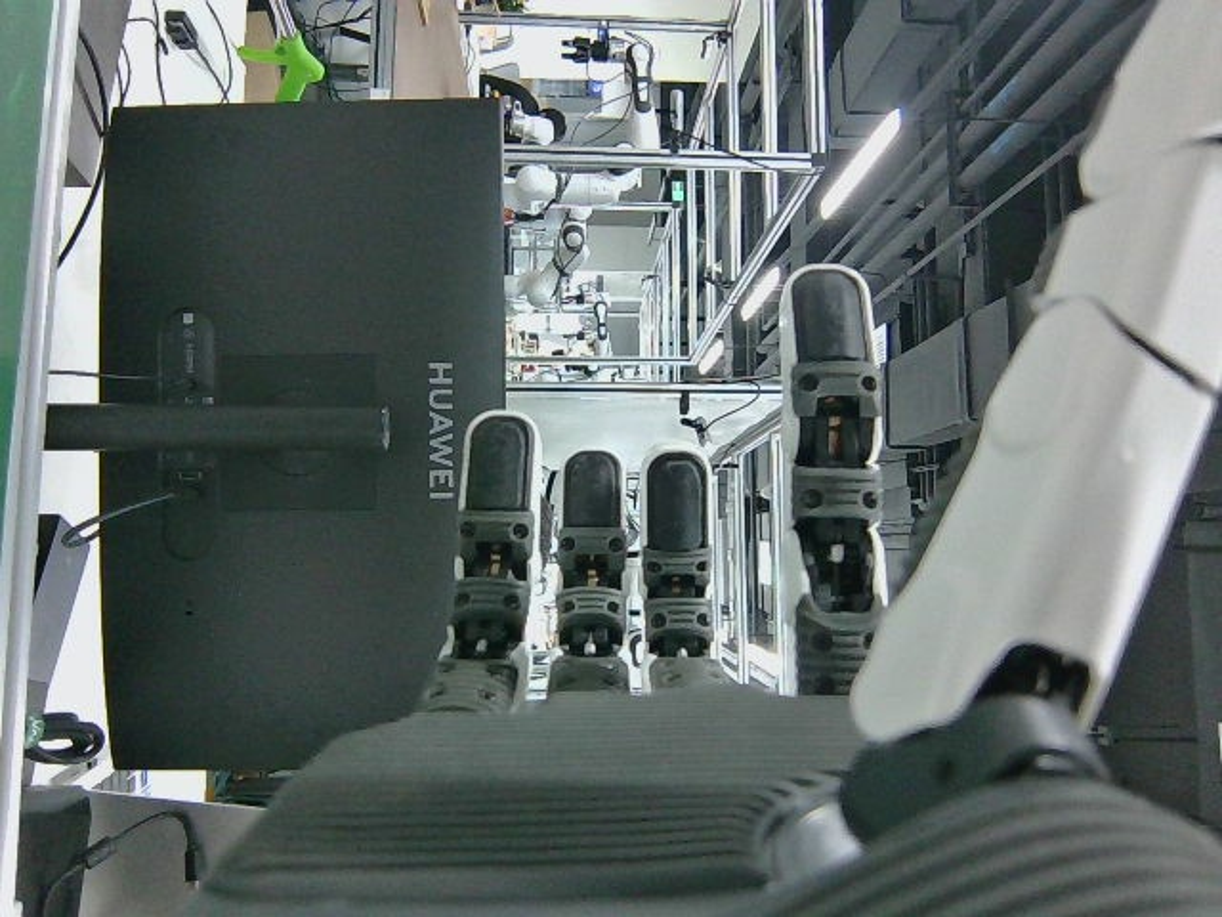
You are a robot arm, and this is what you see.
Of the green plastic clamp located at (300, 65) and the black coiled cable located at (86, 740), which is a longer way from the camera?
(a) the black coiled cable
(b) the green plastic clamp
b
